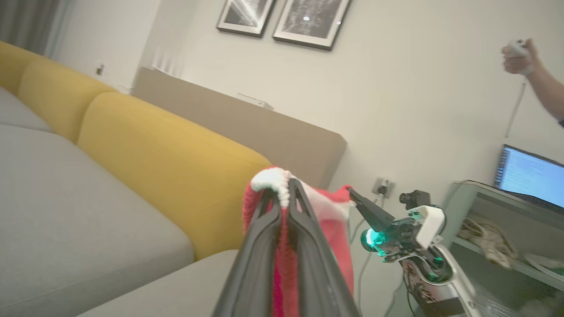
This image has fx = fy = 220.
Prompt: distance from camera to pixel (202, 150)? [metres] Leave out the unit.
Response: 0.811

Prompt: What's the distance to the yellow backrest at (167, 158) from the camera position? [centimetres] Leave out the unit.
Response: 83.7

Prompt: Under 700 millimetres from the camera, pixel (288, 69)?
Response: No.

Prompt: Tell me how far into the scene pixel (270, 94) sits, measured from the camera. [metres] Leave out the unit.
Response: 1.235

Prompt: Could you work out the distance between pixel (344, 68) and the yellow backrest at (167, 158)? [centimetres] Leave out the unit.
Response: 92.6

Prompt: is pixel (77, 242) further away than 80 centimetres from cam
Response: No.

